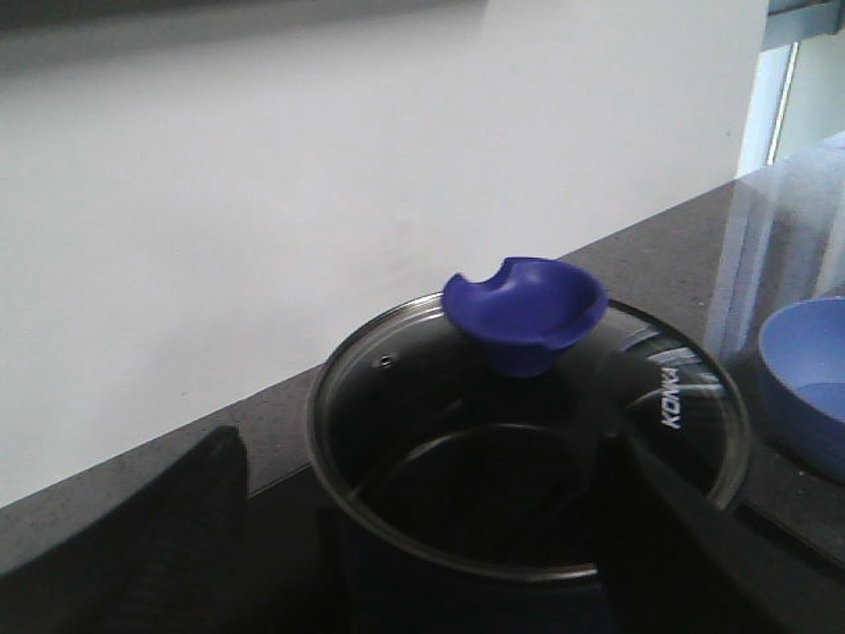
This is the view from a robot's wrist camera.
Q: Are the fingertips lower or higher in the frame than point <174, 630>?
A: higher
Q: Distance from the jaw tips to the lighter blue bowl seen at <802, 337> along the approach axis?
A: approx. 30.7 cm
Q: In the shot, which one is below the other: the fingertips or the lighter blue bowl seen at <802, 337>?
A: the fingertips
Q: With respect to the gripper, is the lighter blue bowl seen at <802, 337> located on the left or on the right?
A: right
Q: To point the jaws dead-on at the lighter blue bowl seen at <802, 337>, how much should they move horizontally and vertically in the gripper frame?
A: right 26.3 cm, down 11.5 cm
